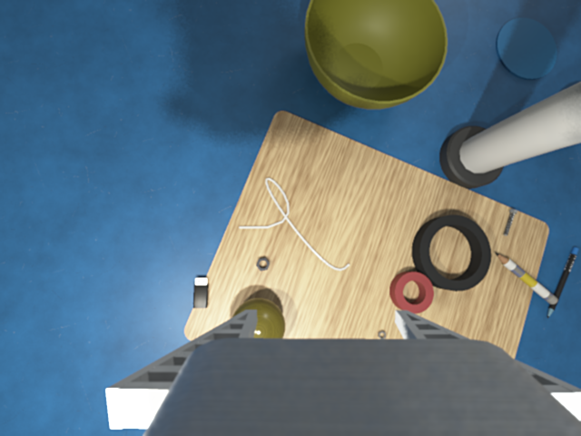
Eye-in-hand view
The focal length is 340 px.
<question>what move, relative to the hand itself, reaches point [268, 84]
I need it in millimetres. Roughly is fine. Answer in JSON. Use signs: + is right and down and forward.</question>
<answer>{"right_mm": -57, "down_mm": -178, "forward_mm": 365}</answer>
<question>How far laterally do the gripper fingers have to travel to be aligned with the roll of tape at [476, 251]? I need it in millimetres. Roughly is fine. Answer in JSON. Use signs: + is right.</question>
<answer>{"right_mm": 238}</answer>
<question>need to line up on the ball, how much each way
I need it in millimetres. Roughly is fine. Answer in JSON. Use signs: + is right and down.</question>
<answer>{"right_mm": -49, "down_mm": 108}</answer>
<question>How far the fingers are from the plug? I need it in millimetres. Roughly is fine. Answer in JSON.</question>
<answer>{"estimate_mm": 311}</answer>
<question>How far must I push the gripper forward so the fingertips line up with point [56, 235]? I need it in millimetres. Roughly is fine. Answer in JSON.</question>
<answer>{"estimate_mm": 268}</answer>
<question>Tell me whether the nut at [266, 267] or the roll of tape at [423, 292] is closer to the end effector's fingertips. Answer in JSON.</question>
<answer>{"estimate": "nut"}</answer>
